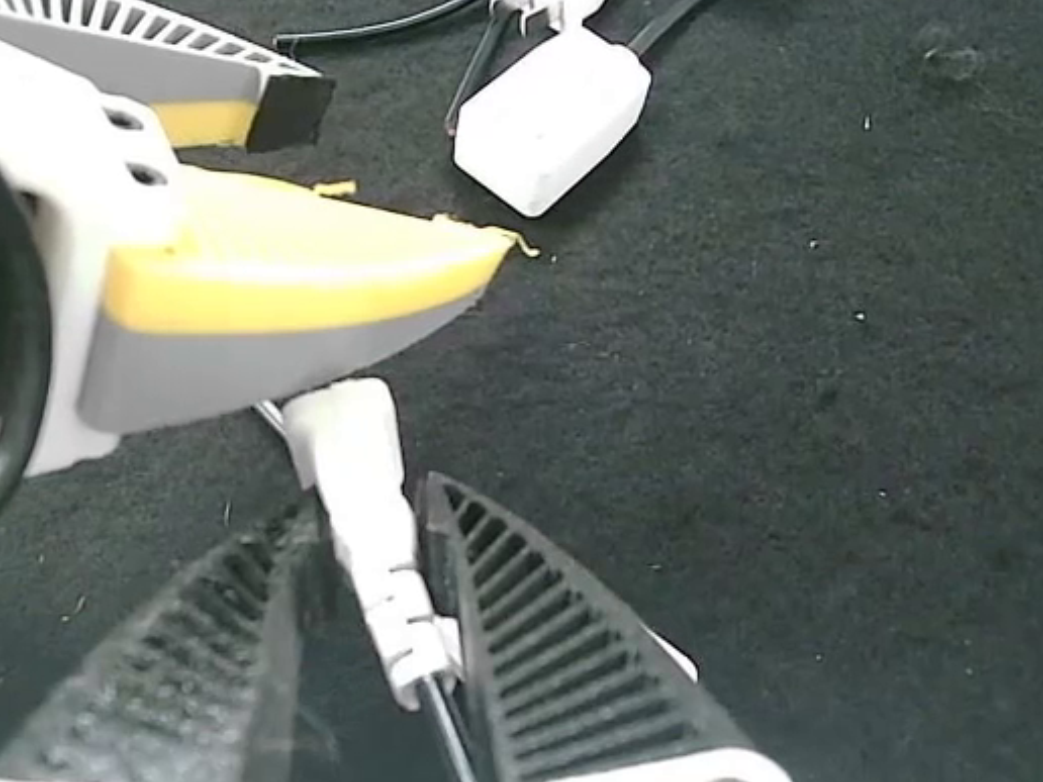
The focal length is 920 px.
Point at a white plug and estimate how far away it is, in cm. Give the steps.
Location: (544, 124)
Edge pixels: (482, 183), (619, 46)
Size in pixels = √((619 - 482)² + (183 - 46)²) = 194 px
Physical size ≈ 5.1 cm
Depth = focal length · physical size / size in pixels = 920 · 5.1 / 194 = 24.2 cm
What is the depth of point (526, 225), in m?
0.237
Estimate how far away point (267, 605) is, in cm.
10.2
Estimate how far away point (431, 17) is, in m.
0.267
